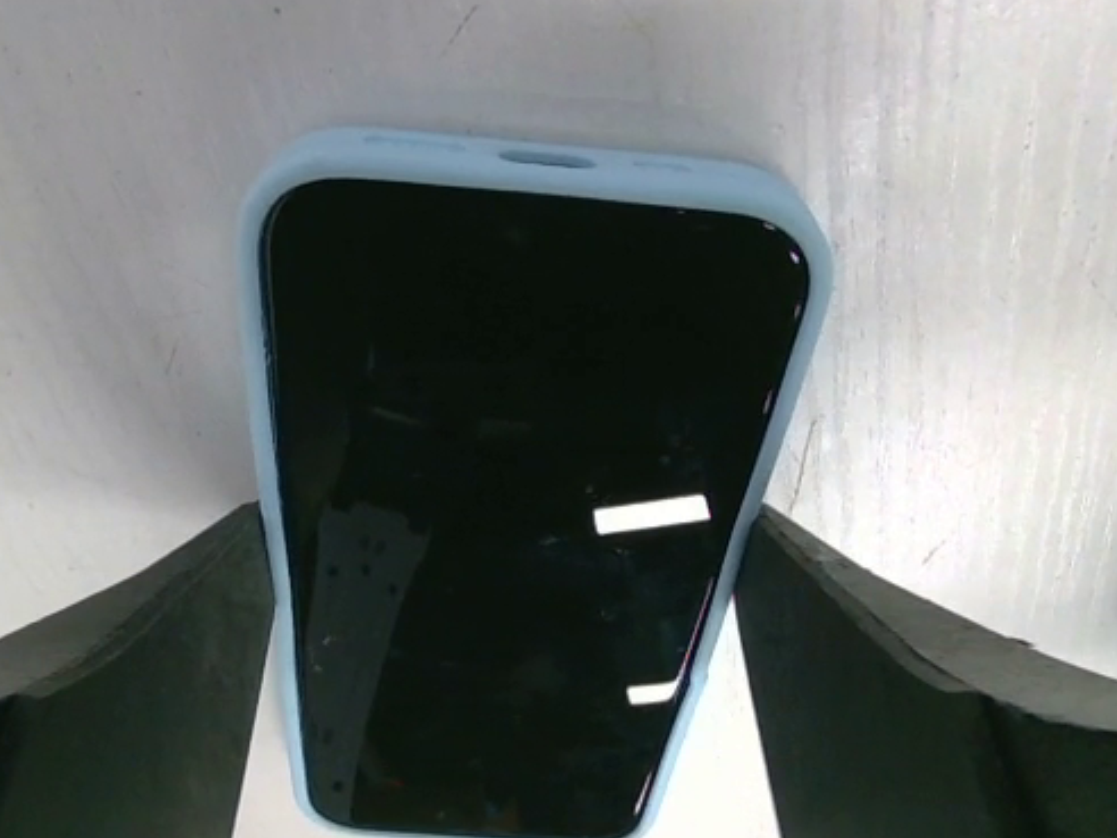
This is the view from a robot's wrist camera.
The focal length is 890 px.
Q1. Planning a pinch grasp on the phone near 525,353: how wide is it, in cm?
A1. About 7.1 centimeters, judging by the image.

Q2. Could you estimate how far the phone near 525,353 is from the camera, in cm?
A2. The camera is 11.2 centimeters from the phone near 525,353.

